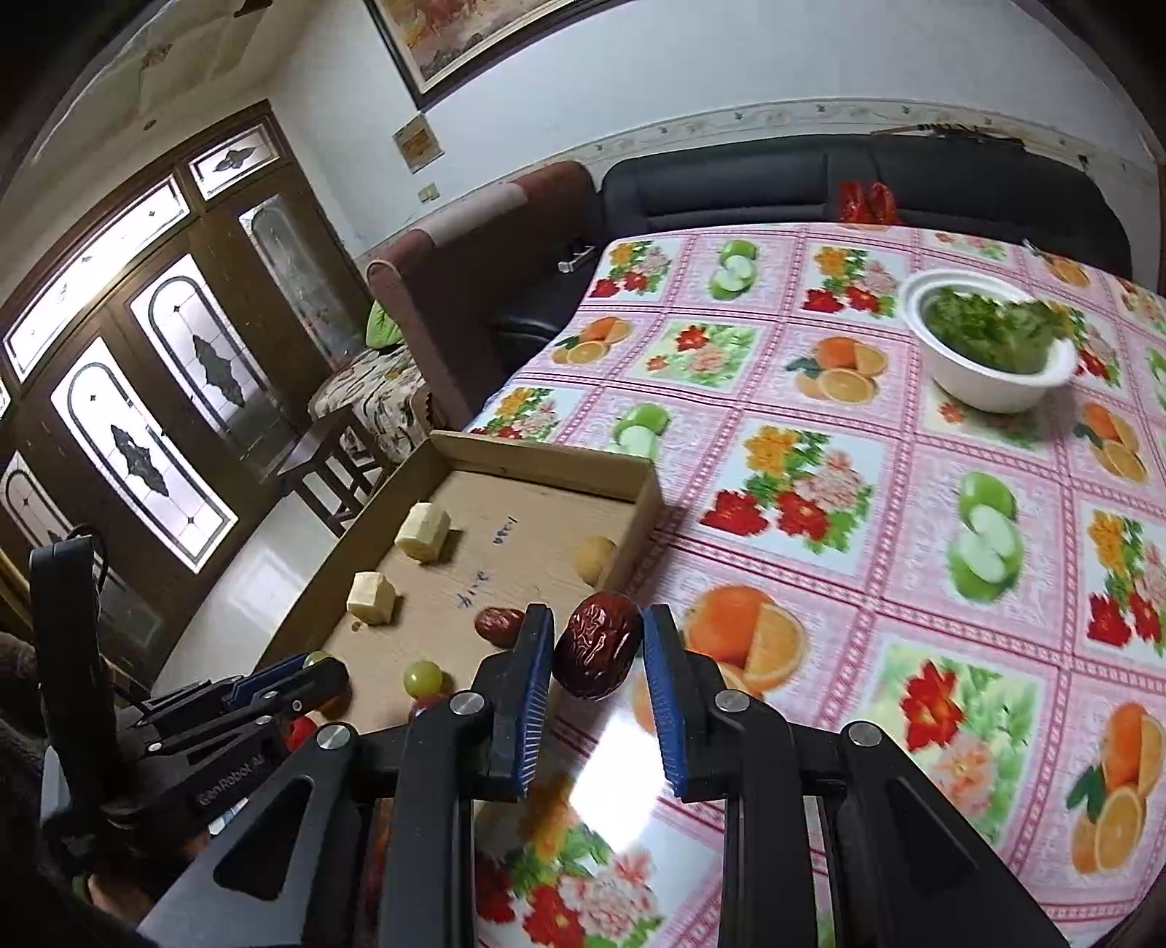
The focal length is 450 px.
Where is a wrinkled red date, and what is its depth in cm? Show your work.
Position in the image: (598, 645)
Endpoints: (574, 696), (622, 594)
Apparent size = √((622 - 574)² + (696 - 594)²) = 113 px
Physical size ≈ 3.1 cm
Distance = focal length · physical size / apparent size = 450 · 3.1 / 113 = 12.3 cm
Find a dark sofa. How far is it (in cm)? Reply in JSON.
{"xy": [801, 182], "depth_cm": 95.8}
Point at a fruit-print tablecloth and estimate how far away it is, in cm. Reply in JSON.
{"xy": [874, 510], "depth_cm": 21.6}
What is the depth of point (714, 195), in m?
1.135
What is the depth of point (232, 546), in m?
2.275
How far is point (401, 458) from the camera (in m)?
1.895
